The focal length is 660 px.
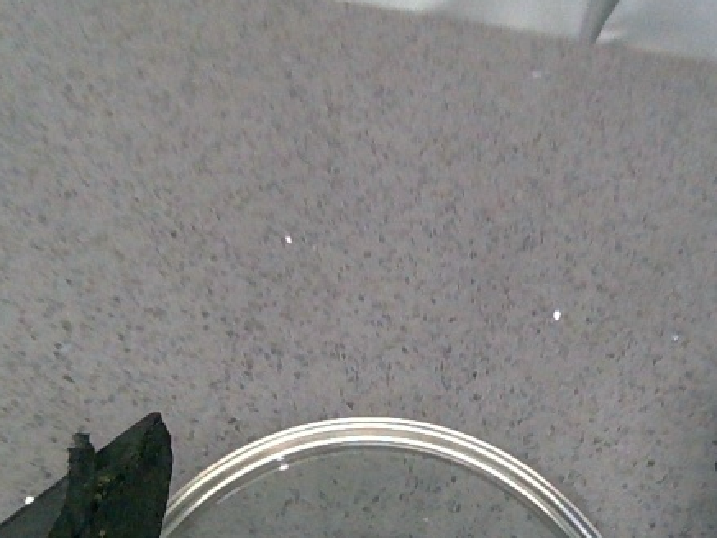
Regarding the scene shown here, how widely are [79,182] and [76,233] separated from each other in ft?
0.095

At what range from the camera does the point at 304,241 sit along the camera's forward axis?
0.275m

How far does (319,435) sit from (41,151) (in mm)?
184

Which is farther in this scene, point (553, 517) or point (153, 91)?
point (153, 91)

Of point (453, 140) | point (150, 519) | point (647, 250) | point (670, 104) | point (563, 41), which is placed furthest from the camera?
point (563, 41)

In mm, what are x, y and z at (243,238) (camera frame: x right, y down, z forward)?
(-47, -12, 273)

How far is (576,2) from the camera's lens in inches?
14.85

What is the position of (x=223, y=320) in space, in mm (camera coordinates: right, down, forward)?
(-50, 20, 246)

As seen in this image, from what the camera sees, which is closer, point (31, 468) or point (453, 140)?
point (31, 468)

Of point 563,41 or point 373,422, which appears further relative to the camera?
point 563,41

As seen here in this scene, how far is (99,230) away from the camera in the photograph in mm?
269

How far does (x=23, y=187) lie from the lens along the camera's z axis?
0.919ft

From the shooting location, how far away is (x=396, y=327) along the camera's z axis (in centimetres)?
25.2

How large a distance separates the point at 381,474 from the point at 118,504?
14.2 cm

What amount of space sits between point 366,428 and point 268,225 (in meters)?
0.104

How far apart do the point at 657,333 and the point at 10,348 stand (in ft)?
0.808

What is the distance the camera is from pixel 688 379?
24.9 cm

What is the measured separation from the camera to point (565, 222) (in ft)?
0.974

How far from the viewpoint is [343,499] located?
0.676 ft

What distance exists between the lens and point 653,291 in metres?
0.276

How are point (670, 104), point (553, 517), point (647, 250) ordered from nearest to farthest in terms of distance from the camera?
point (553, 517), point (647, 250), point (670, 104)

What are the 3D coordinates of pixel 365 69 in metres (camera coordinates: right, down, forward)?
(0.004, -0.104, 0.354)

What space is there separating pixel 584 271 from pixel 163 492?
8.86 inches
